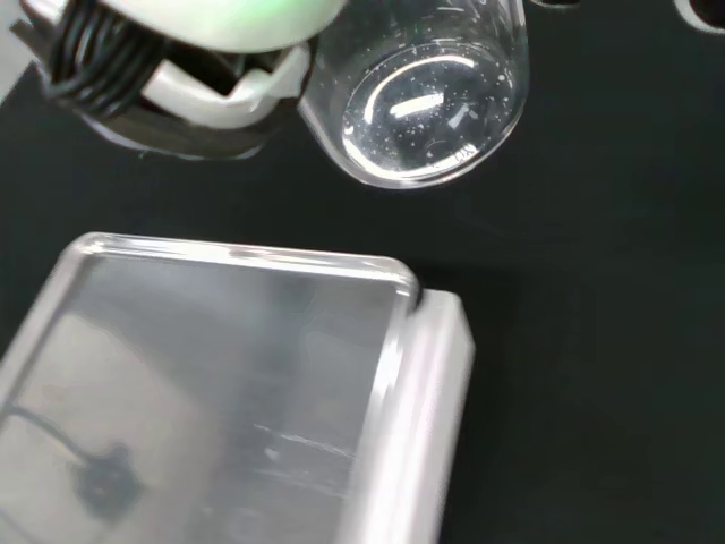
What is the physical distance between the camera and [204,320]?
1.038 ft

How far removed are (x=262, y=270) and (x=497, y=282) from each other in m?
0.134

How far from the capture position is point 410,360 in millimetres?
296

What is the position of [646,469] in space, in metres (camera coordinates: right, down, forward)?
(0.124, 0.087, 0.309)

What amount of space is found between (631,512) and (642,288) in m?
0.114

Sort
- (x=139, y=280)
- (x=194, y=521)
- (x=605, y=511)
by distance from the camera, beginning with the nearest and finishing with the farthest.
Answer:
(x=194, y=521), (x=605, y=511), (x=139, y=280)

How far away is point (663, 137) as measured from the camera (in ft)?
1.327

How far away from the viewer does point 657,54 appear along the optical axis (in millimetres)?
437

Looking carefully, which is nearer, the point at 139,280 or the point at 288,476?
the point at 288,476

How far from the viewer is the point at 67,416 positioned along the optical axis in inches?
12.02

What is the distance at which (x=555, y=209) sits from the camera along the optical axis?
0.397 meters

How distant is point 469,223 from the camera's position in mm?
407

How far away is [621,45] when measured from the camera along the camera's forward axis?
1.471 feet

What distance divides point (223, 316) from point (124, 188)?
9.05 inches

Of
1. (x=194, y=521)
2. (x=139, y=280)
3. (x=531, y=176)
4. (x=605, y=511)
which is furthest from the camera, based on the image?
(x=531, y=176)

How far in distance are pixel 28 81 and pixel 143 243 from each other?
0.352m

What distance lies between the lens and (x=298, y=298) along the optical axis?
0.310 m

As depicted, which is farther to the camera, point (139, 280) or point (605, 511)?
point (139, 280)

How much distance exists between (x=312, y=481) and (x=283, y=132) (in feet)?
0.953

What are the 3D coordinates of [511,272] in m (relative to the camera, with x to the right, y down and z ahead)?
(0.080, 0.000, 0.382)

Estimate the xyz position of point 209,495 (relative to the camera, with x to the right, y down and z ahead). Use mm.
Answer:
(-60, 86, 269)

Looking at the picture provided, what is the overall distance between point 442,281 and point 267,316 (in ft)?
0.393

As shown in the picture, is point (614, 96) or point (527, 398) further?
point (614, 96)
